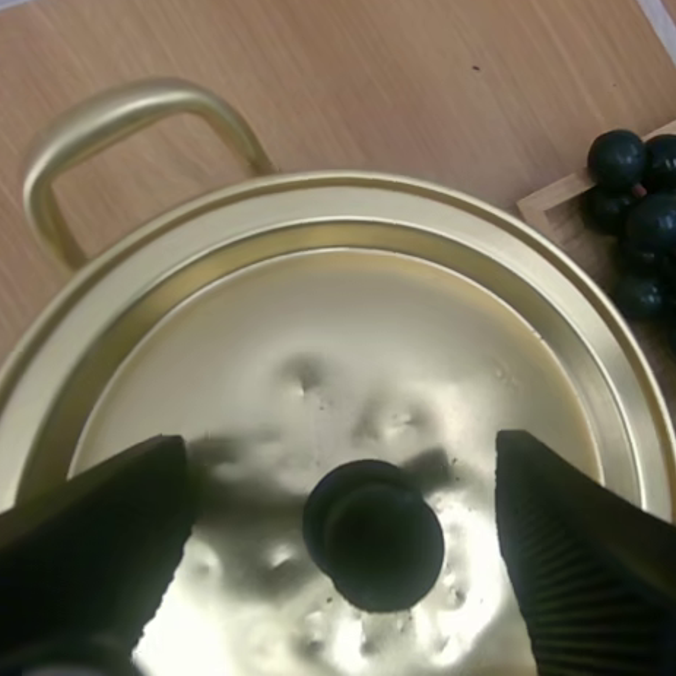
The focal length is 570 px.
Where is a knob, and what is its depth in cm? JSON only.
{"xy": [374, 533], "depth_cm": 10.7}
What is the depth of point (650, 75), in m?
0.260
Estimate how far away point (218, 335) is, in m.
0.137
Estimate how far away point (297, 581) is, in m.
0.125
